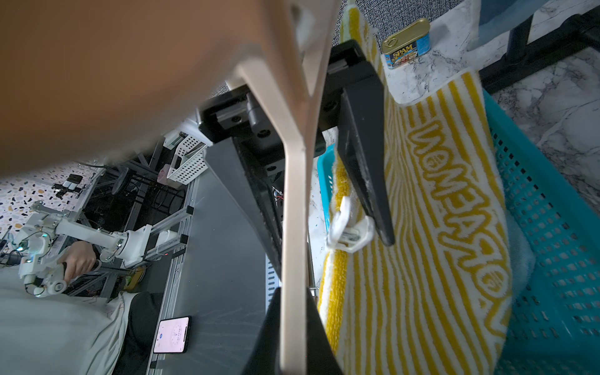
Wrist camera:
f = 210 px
Please estimate how far the surface at <182, 329> lies from the surface at <141, 298>. Answer in mm. Format: JSON
=> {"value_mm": 373}
Please estimate how far the surface at <502, 202> lies from the surface at <243, 186>. Answer in mm. Format: JSON
=> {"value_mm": 301}
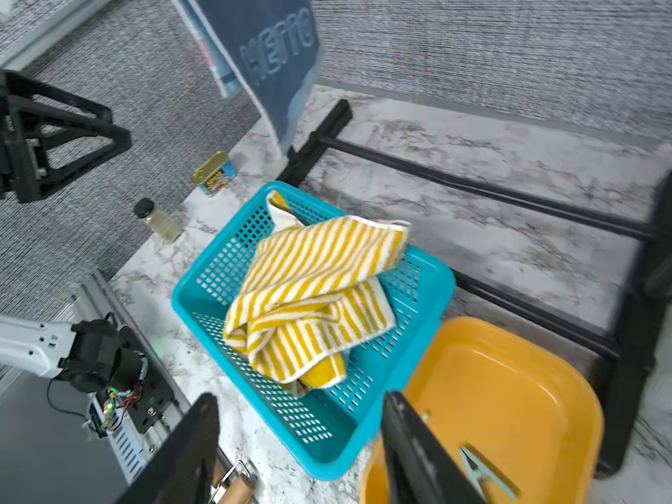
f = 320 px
Please estimate how far the surface at <441, 202> lies from the surface at <317, 321>. Answer in mm. Format: JSON
=> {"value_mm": 297}
Please estimate how far the surface at <83, 84> lies from the surface at <238, 419>. Answer in mm. Format: JSON
=> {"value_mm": 652}
